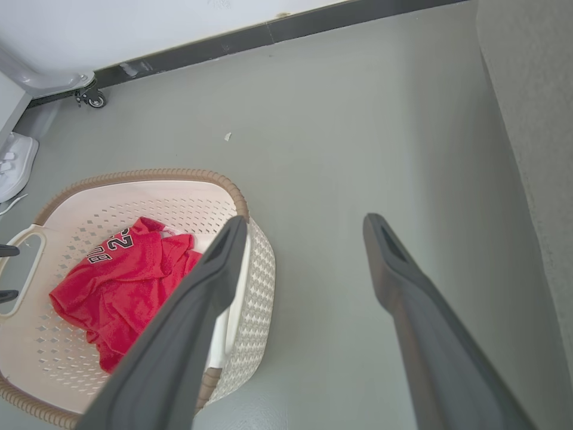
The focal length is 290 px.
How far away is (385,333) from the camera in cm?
32.4

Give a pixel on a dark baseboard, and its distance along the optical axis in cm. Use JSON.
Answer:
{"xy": [294, 27], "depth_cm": 55.8}

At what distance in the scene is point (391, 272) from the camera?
81 millimetres

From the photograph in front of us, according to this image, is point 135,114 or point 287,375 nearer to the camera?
point 287,375

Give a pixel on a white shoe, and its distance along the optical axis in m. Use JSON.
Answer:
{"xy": [14, 164], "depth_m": 0.639}

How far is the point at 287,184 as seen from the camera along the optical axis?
0.442 meters

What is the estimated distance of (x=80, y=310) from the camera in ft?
1.183

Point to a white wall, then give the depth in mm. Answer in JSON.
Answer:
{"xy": [145, 24], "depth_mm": 571}

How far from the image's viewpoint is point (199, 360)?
0.232ft

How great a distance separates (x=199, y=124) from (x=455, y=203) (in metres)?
0.449

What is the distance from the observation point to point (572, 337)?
17.7 cm

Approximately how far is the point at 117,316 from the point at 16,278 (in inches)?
13.57

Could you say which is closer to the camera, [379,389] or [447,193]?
[379,389]

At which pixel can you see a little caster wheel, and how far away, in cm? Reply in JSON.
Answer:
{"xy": [96, 101], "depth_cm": 67.1}

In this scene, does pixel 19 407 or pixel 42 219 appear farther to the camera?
pixel 42 219

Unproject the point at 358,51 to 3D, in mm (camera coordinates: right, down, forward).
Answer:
(128, -290, 514)

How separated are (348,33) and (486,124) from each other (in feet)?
1.000

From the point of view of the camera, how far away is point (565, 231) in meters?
0.176

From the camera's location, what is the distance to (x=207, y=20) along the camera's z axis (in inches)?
21.86

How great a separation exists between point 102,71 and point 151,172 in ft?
1.840

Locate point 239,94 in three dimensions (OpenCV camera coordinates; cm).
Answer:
(-8.9, -23.1, 55.9)
